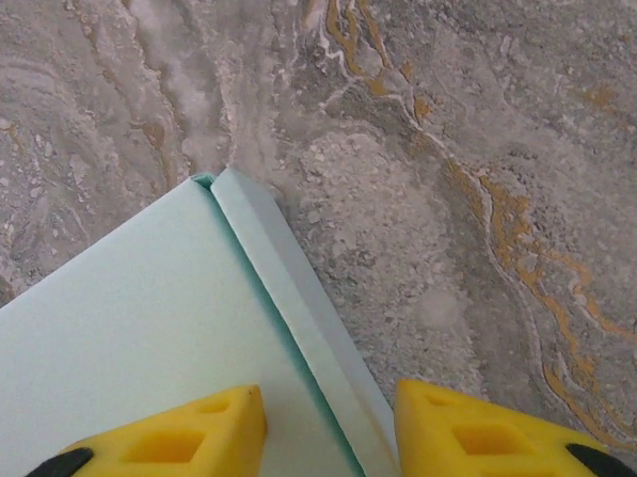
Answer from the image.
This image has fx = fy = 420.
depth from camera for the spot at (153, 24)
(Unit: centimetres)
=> 14.9 centimeters
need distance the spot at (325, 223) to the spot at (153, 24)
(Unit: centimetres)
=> 9.6 centimeters
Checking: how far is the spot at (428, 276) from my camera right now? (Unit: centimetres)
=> 12.5 centimeters
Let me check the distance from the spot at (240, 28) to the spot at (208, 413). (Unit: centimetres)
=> 12.2 centimeters
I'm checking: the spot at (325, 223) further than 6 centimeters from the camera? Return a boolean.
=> true
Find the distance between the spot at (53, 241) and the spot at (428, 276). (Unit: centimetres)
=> 13.8 centimeters
